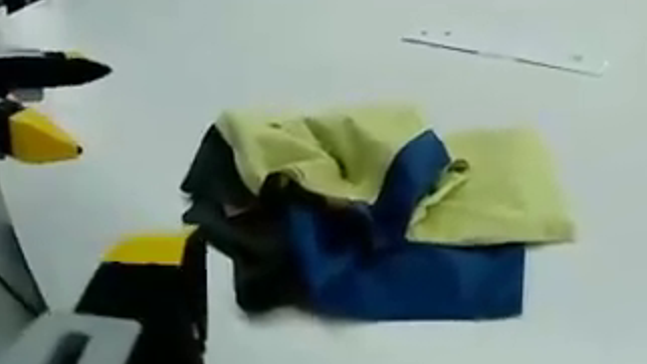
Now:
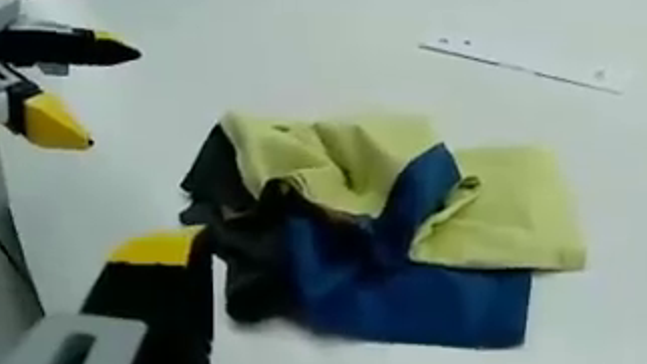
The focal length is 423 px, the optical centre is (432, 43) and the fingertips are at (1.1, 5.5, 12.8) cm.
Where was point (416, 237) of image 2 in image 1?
[412, 220]
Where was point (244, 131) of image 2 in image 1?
[240, 131]
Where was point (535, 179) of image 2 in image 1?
[522, 160]
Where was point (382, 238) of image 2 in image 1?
[380, 222]
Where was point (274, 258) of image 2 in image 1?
[278, 248]
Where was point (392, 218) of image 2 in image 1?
[388, 202]
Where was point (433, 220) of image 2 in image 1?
[426, 202]
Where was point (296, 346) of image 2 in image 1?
[303, 330]
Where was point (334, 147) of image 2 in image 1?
[327, 140]
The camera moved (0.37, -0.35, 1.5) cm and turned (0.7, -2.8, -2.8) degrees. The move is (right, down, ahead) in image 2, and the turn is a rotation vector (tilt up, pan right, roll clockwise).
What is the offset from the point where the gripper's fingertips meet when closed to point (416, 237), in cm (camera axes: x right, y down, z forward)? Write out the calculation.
Match in image 1: (412, 220)
Lens distortion: too large to triangulate
Depth ~ 26.8 cm
Right of the camera ~ -1.1 cm
Down from the camera ~ 13.3 cm
From the fingertips = (right, down, depth) - fingertips = (-1.1, 13.3, 26.8) - (1.1, 5.5, 12.8) = (-2.2, 7.8, 14.0) cm
Would the fingertips close on that exact spot? no
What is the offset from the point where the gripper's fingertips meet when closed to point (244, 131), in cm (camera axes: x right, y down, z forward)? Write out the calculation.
Match in image 1: (240, 131)
Lens distortion: too large to triangulate
Depth ~ 32.6 cm
Right of the camera ~ -15.9 cm
Down from the camera ~ 7.4 cm
From the fingertips = (right, down, depth) - fingertips = (-15.9, 7.4, 32.6) - (1.1, 5.5, 12.8) = (-17.0, 1.9, 19.8) cm
Would the fingertips close on that exact spot? no
